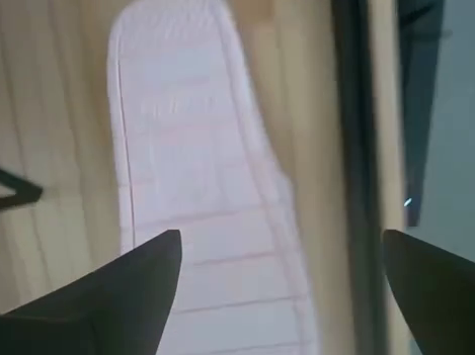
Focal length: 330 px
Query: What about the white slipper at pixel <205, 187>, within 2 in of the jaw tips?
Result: No.
